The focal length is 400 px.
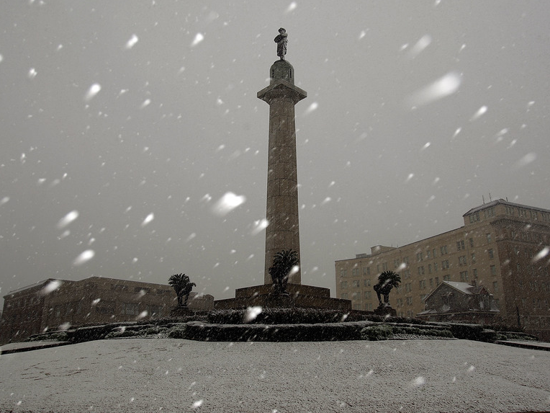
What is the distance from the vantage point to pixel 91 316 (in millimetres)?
57742

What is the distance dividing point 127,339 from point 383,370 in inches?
457

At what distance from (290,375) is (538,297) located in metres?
56.8

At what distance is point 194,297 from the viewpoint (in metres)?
71.9

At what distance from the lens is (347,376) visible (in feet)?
29.5

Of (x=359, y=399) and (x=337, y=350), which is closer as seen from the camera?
(x=359, y=399)

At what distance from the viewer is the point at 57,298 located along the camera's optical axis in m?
64.3

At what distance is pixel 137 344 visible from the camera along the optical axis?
49.7 feet

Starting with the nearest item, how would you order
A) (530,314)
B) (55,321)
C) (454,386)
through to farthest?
(454,386)
(530,314)
(55,321)

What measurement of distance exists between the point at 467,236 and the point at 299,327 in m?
51.3

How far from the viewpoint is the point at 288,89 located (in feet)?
90.7

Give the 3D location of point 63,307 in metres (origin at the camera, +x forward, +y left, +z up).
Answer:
(62.25, 32.01, -15.28)

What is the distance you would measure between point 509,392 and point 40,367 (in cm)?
1189

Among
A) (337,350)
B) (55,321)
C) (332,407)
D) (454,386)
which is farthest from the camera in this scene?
(55,321)

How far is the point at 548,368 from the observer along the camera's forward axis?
10941 millimetres

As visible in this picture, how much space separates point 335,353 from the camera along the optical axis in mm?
11775

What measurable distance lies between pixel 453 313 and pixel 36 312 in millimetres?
63161

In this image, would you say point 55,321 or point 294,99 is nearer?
point 294,99

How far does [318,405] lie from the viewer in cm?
713

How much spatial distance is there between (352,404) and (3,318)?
298 feet

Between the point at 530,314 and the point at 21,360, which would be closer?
the point at 21,360

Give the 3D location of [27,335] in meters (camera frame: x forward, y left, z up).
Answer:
(65.94, 39.57, -20.64)

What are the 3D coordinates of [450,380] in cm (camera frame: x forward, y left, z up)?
(876, -386, -383)
